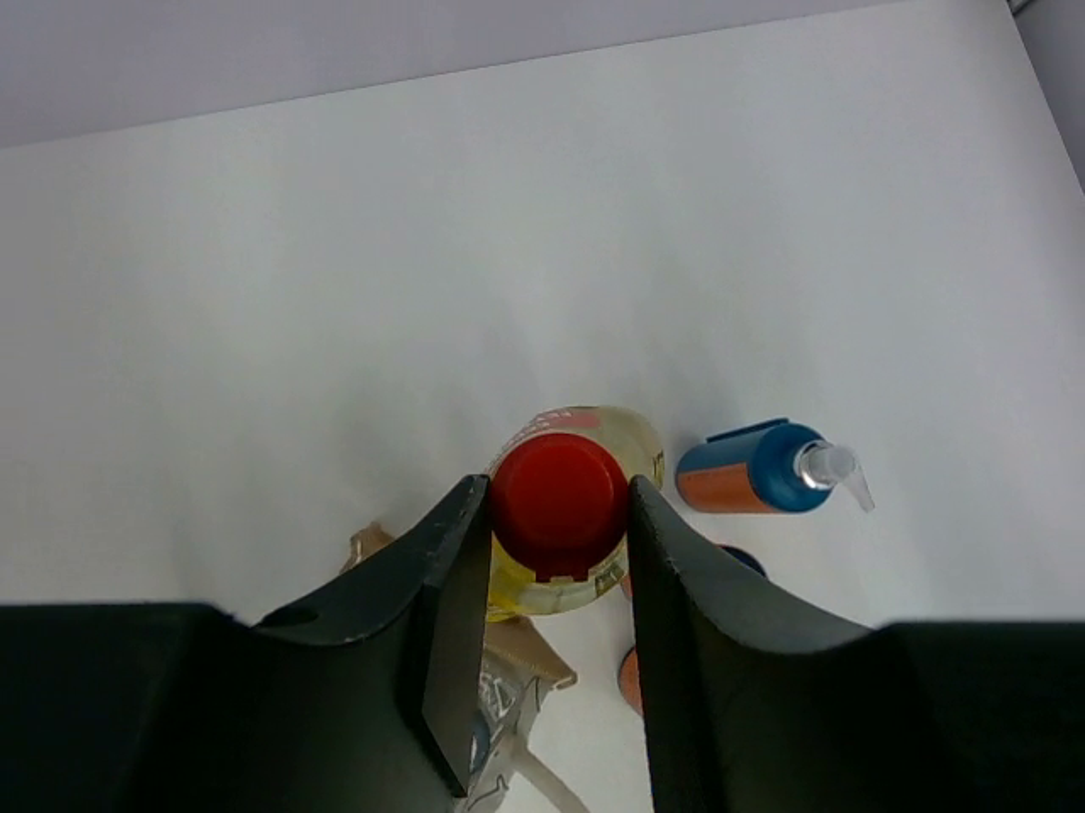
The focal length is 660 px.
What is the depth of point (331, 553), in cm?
47.4
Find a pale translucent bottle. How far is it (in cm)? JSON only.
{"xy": [560, 492], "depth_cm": 13.0}
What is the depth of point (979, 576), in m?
0.566
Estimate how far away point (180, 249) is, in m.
0.486
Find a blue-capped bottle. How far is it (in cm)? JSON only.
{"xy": [773, 466], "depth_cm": 39.4}
